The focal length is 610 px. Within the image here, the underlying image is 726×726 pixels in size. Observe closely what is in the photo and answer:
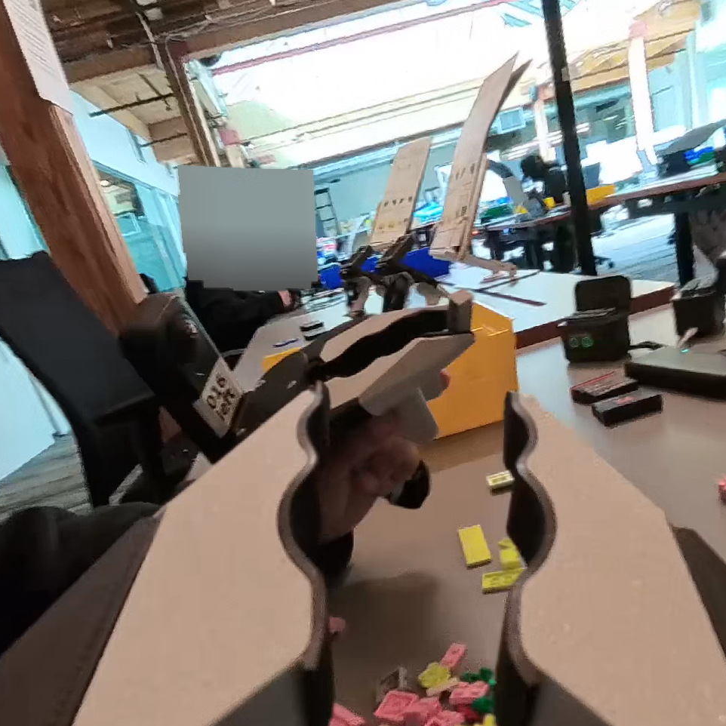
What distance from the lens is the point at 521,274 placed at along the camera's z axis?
5.090 ft

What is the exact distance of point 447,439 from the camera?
0.62 meters

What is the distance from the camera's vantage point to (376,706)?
0.28 metres

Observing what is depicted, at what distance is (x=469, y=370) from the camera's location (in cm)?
60.3

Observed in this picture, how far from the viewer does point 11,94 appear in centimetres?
189.2

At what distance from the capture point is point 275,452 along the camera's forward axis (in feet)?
0.35

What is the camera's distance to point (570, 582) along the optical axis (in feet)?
0.25

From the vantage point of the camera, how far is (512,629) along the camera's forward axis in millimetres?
70

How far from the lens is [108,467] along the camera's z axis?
1.36 metres
